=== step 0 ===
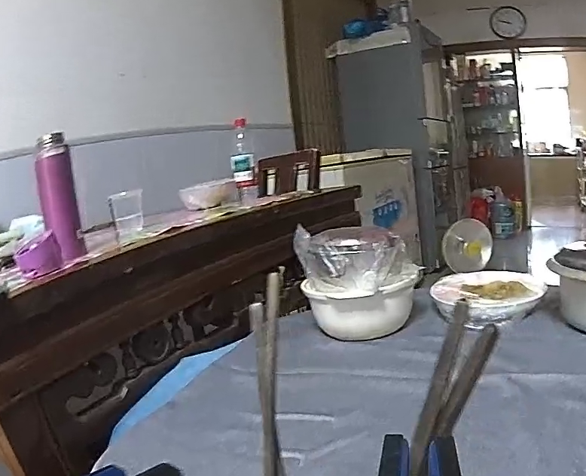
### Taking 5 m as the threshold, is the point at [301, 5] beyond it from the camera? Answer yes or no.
no

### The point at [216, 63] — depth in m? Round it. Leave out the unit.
2.3

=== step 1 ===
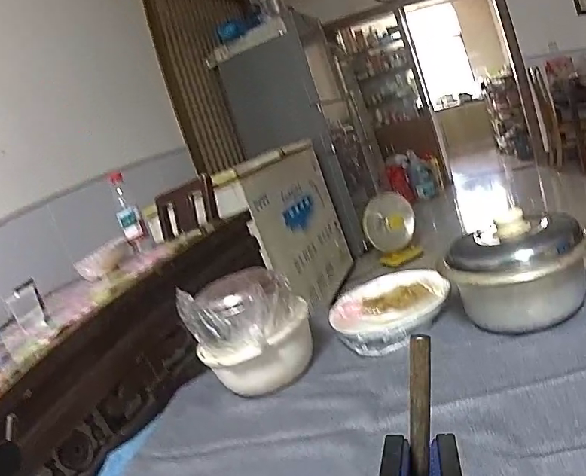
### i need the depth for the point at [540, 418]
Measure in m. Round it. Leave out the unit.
0.4

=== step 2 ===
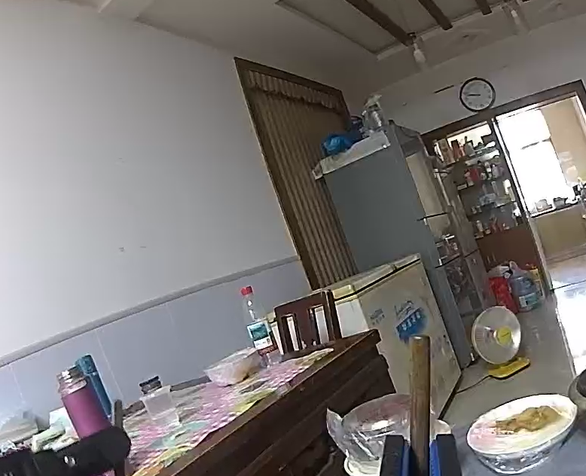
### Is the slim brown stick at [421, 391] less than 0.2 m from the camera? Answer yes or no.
yes

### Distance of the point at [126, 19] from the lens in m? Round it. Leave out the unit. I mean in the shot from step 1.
2.4

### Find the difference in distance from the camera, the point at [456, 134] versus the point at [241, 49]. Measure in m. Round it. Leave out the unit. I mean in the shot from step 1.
1.8

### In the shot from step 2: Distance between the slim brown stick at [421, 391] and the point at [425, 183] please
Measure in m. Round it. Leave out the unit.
3.5

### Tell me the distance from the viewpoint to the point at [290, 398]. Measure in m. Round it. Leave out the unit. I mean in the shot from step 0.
0.5

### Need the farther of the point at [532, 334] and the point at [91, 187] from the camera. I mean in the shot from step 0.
point at [91, 187]

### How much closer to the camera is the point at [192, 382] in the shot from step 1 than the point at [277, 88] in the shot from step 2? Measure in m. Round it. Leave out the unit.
2.7

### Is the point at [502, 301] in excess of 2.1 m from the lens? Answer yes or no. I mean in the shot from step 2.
yes

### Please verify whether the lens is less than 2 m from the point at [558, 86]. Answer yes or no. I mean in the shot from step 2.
no

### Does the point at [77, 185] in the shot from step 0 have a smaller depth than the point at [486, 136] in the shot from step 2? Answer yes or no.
yes

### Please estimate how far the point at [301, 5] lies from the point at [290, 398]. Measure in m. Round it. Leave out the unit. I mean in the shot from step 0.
3.0

